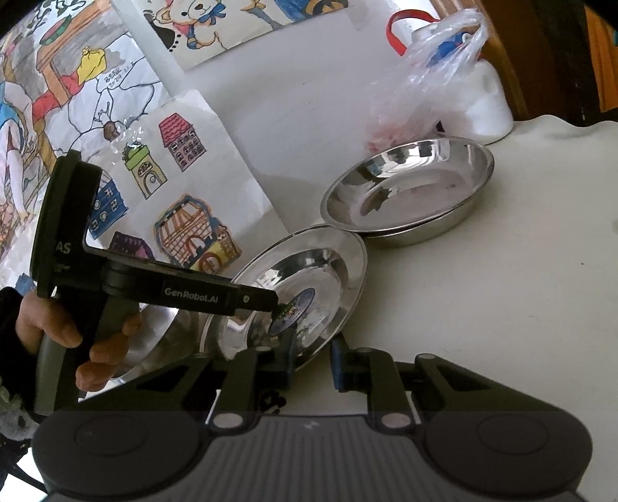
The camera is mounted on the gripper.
distance between the white worktop at pixel x=503, y=289 and the surface at x=497, y=260: 2.5 centimetres
estimated depth of the white worktop at pixel x=503, y=289: 13.9 centimetres
deeper object, the surface at x=72, y=329 vs the surface at x=271, y=68: the surface at x=271, y=68
closest to lens, the surface at x=497, y=260 or the surface at x=406, y=427: the surface at x=406, y=427
the surface at x=72, y=329 / the surface at x=406, y=427 distance: 19.3 centimetres
less depth (the surface at x=469, y=86 vs the surface at x=242, y=443): the surface at x=242, y=443
